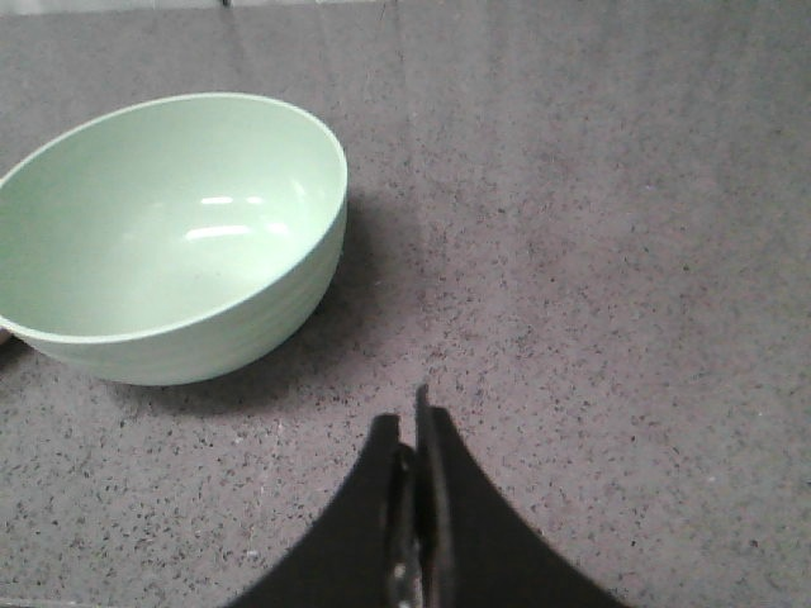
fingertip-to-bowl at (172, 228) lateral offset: 15.6 centimetres to the left
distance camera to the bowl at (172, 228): 41.4 centimetres
